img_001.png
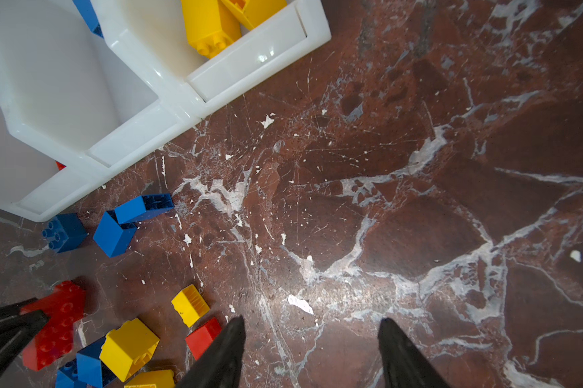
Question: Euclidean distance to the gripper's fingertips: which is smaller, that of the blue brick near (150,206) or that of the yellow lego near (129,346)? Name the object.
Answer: blue brick

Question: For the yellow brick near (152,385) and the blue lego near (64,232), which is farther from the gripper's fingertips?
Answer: blue lego

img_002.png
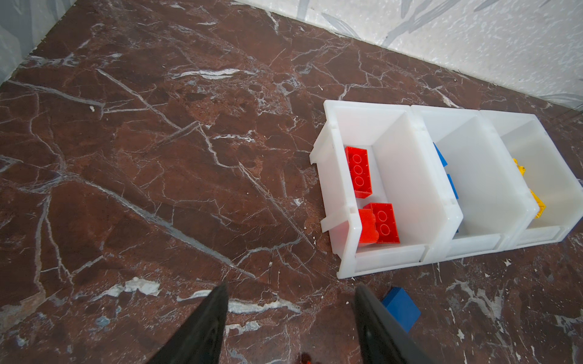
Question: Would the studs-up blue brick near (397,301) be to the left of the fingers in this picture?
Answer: no

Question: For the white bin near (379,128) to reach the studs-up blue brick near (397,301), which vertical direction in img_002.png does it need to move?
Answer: down

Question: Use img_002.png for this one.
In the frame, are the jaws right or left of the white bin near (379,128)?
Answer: left

